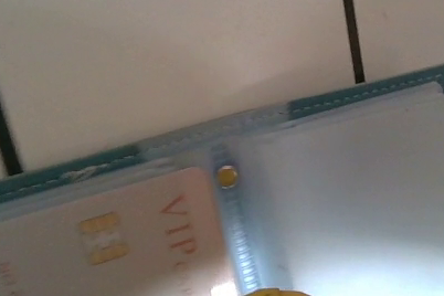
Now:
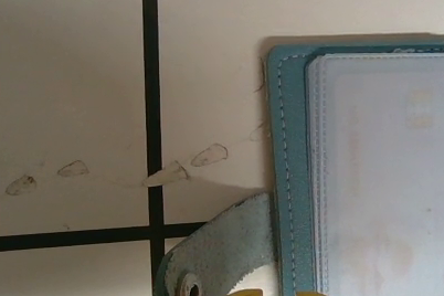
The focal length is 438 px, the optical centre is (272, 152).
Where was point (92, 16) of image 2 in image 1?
out of view
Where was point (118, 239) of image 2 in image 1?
out of view
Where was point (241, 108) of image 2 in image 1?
out of view
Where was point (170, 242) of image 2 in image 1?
out of view
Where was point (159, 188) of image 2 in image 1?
out of view
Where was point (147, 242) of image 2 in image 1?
out of view
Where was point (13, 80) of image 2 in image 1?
out of view
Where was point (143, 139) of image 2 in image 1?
out of view
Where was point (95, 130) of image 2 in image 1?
out of view
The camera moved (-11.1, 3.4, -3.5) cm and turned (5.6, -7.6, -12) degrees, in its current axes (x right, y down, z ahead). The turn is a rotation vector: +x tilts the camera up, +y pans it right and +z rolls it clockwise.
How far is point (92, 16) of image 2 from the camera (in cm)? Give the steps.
In image 1: out of view, so can't triangulate
Estimated depth ≈ 11.2 cm
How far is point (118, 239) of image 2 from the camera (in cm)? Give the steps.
In image 1: out of view, so can't triangulate
Estimated depth ≈ 11.9 cm
